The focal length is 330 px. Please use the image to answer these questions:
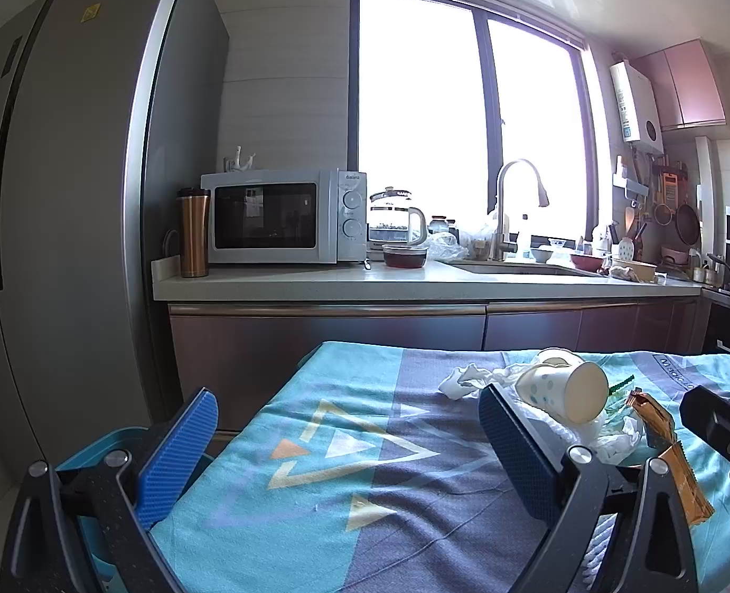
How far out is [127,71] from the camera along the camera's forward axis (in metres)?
0.41

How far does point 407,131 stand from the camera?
128.8 cm

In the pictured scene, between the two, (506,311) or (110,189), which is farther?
(506,311)

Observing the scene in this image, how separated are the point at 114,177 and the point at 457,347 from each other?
0.82 metres

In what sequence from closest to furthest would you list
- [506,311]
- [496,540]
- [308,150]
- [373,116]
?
[496,540] → [506,311] → [308,150] → [373,116]

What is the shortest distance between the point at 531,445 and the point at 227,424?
766mm

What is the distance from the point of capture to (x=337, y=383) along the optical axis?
1.297ft

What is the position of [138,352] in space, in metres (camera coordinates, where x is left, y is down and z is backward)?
(0.464, 0.117, -0.544)

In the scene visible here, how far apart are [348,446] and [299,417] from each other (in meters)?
0.07

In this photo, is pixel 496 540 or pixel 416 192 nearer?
pixel 496 540

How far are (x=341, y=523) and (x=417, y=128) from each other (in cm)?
144.8

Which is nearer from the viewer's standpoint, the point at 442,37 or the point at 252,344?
the point at 252,344

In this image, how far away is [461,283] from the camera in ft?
2.30

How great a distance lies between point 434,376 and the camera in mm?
426

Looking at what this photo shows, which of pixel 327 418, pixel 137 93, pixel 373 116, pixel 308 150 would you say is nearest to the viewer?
pixel 327 418

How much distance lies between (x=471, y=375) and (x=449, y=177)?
1226 millimetres

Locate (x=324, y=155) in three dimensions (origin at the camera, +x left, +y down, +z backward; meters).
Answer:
(0.147, -0.531, -1.136)

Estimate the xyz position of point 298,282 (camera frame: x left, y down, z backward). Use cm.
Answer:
(13.3, -2.9, -64.6)

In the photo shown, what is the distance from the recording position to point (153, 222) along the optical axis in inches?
23.94

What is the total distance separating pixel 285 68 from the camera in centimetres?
102.6

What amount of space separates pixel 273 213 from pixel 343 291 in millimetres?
307

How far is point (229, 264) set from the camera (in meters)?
0.86

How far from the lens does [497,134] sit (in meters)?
1.33
